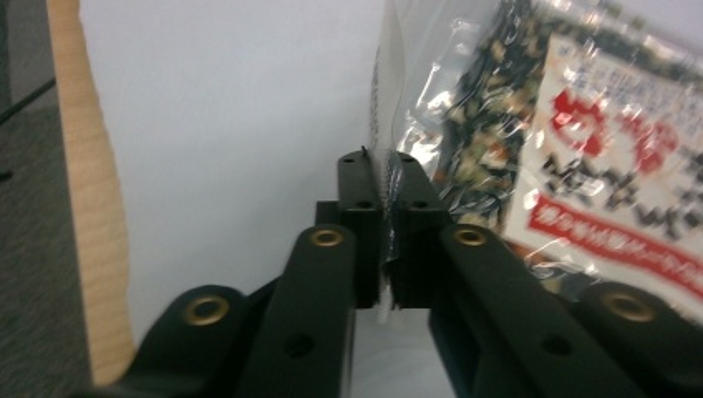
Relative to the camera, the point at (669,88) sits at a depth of 5.7 inches.
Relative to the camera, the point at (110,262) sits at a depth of 3.9 inches.
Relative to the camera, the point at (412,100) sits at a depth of 4.8 inches.
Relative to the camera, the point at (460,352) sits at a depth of 2.6 inches.
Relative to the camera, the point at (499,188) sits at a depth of 4.4 inches.
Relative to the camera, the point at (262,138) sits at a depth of 4.6 inches.
